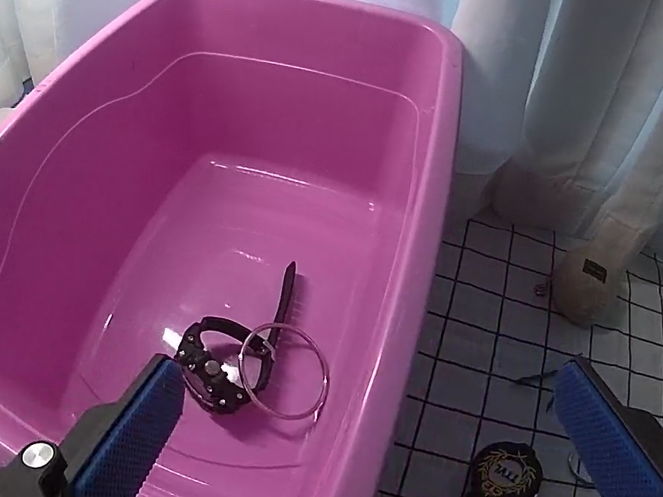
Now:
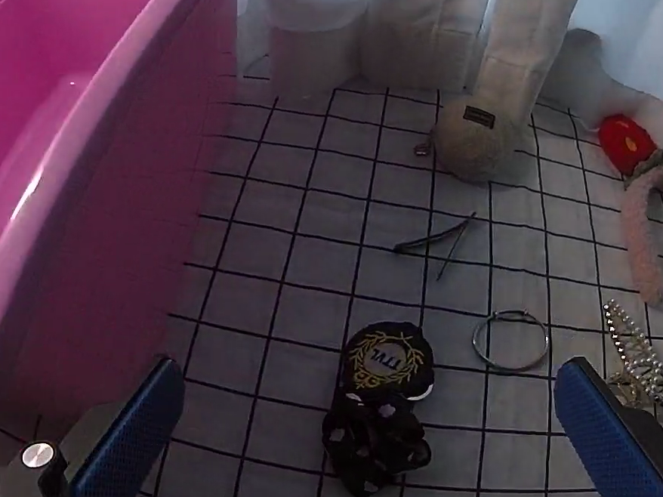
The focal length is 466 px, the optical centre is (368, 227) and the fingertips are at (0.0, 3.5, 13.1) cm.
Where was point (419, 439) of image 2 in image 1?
out of view
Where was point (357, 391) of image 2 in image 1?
out of view
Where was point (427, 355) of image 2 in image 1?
[538, 472]
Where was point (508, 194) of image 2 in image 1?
[605, 336]
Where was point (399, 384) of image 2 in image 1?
[517, 495]
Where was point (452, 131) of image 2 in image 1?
[573, 282]
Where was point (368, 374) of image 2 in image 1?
[493, 484]
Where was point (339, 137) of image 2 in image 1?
[474, 271]
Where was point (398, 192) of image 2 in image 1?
[521, 328]
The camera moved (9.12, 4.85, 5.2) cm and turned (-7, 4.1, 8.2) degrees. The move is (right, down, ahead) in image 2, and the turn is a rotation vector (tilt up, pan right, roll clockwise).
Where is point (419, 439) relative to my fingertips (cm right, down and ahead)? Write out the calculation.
Match in image 1: out of view, so can't triangulate
Depth by eye ≈ 23.4 cm
Right of the camera ≈ 2.8 cm
Down from the camera ≈ 11.5 cm
Offset = (right, down, depth) − fingertips = (2.8, 11.5, 23.4) − (0.0, 3.5, 13.1) = (2.8, 8.0, 10.3) cm
If I closed now, would that point be between the fingertips? no
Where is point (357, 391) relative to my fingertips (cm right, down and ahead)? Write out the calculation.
Match in image 1: out of view, so can't triangulate
Depth by eye ≈ 25.0 cm
Right of the camera ≈ -0.6 cm
Down from the camera ≈ 9.2 cm
Offset = (right, down, depth) − fingertips = (-0.6, 9.2, 25.0) − (0.0, 3.5, 13.1) = (-0.6, 5.7, 11.9) cm
If I closed now, would that point be between the fingertips? no
